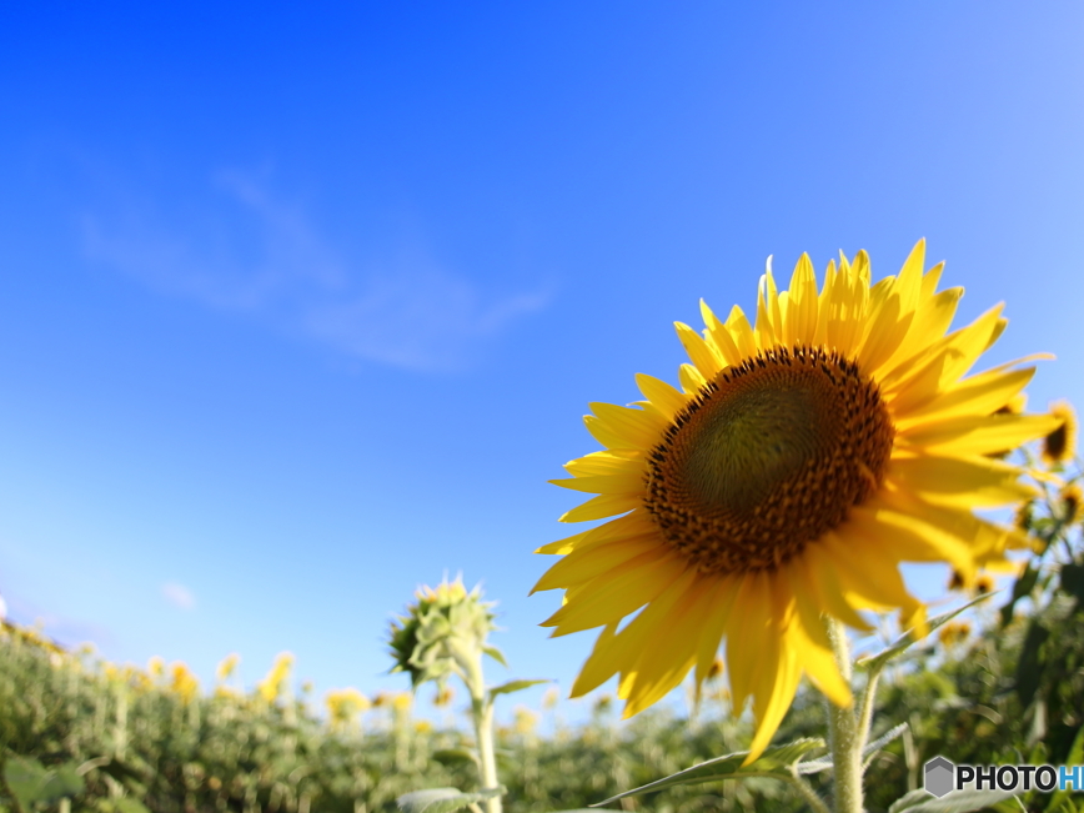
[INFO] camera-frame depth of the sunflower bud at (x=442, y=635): 18in
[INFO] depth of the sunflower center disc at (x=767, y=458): 11in
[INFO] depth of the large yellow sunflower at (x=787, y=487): 11in
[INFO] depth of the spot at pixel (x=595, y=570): 12in
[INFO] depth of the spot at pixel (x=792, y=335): 13in
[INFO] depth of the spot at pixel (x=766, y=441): 11in
